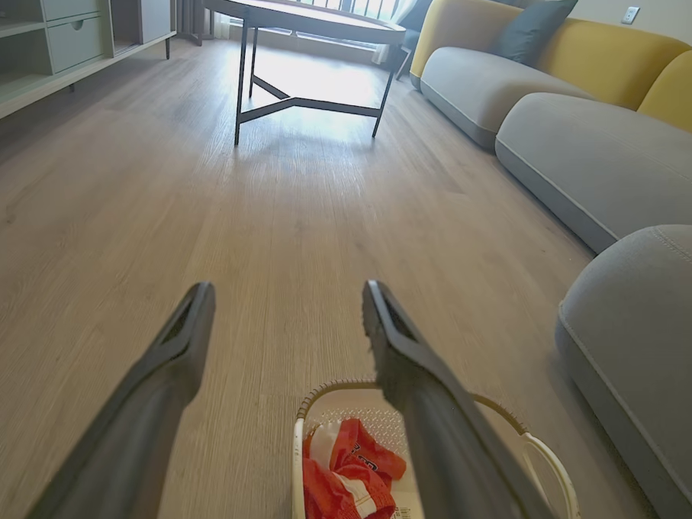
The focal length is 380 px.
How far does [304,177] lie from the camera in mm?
1277

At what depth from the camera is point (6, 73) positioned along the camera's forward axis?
1003 mm

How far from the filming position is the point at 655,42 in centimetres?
169.2

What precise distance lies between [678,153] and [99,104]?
2007 mm

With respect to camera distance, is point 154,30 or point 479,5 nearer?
point 154,30

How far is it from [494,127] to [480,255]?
987 mm

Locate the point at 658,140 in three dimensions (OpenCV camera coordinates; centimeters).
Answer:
(93.0, -35.9, 119.0)

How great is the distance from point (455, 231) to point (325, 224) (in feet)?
1.37

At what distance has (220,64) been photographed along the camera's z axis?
232.5 centimetres

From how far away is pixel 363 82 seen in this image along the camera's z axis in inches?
104.34

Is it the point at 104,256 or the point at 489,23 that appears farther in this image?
the point at 489,23

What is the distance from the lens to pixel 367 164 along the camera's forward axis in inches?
58.60

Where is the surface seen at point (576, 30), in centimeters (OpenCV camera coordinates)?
(124.2, -124.3, 208.6)

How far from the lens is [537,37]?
226.5cm

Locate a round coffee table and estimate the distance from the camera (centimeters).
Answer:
(304, 17), 114.9 centimeters

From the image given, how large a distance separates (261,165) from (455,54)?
5.339 ft

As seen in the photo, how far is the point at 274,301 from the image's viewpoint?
2.592 ft

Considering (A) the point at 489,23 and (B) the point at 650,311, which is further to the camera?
(A) the point at 489,23
